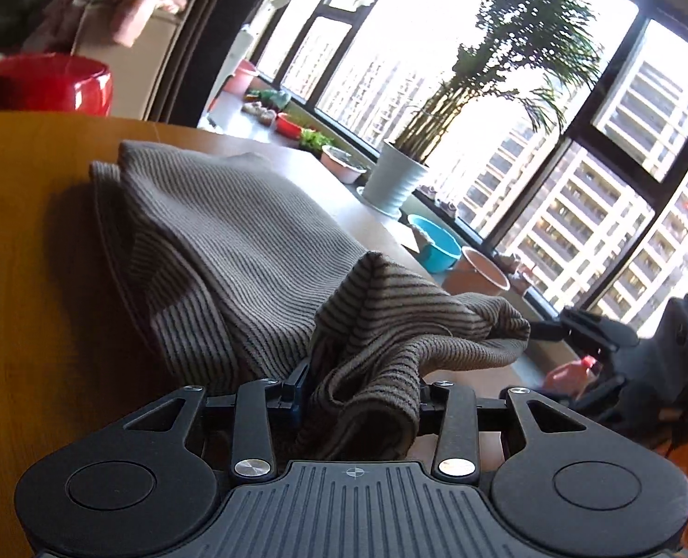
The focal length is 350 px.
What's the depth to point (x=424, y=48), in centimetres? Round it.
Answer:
That's 207 centimetres.
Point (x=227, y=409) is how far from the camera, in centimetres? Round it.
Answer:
9 centimetres from the camera.
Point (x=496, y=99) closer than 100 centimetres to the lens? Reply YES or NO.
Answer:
NO
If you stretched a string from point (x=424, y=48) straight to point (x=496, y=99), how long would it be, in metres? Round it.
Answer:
Somewhere around 0.78 metres.
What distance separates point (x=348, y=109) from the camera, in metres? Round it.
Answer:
Looks like 2.60 metres.
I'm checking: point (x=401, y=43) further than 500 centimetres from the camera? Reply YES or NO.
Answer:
NO
